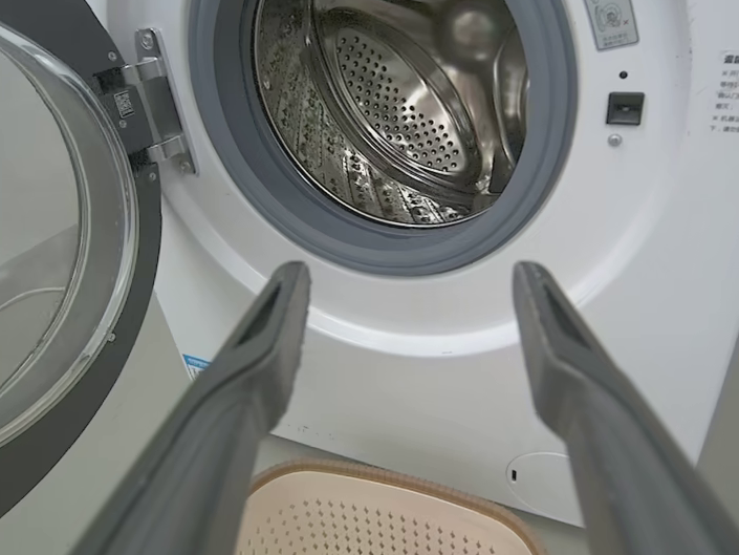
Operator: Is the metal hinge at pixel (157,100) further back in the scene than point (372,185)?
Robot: no
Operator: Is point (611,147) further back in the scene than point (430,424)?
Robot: no
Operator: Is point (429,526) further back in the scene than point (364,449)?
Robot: no
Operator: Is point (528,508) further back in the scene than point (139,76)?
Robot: yes
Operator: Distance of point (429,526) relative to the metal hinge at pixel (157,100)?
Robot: 49.5 cm
